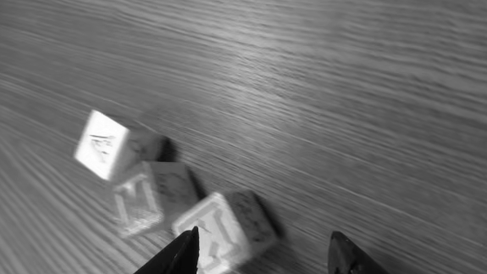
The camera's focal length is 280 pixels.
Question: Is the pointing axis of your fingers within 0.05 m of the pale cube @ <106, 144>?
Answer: no

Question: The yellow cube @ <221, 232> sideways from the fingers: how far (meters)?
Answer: left 0.017 m

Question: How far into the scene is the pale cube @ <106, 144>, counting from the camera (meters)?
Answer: 0.144 m

